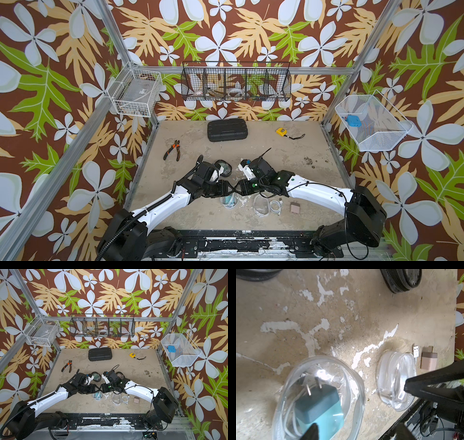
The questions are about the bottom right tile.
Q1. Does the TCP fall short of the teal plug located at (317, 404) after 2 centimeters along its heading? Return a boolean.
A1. True

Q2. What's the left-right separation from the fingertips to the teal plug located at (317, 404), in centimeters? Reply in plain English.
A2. To line the gripper up with the teal plug located at (317, 404), it needs to move 3.9 centimeters left.

